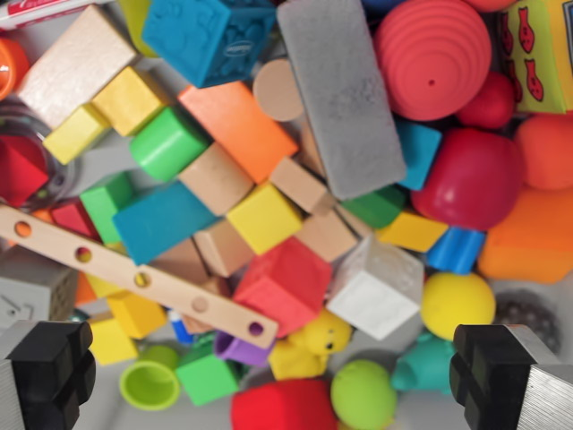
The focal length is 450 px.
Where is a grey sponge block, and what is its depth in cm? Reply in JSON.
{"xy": [339, 94], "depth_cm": 29.2}
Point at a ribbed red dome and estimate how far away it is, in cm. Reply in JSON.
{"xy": [432, 59], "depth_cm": 28.3}
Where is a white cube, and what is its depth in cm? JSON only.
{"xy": [376, 288], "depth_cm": 35.1}
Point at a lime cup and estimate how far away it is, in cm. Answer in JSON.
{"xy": [150, 382], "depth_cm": 44.7}
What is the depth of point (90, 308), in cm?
42.8
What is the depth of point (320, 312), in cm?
39.3
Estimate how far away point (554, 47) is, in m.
0.288
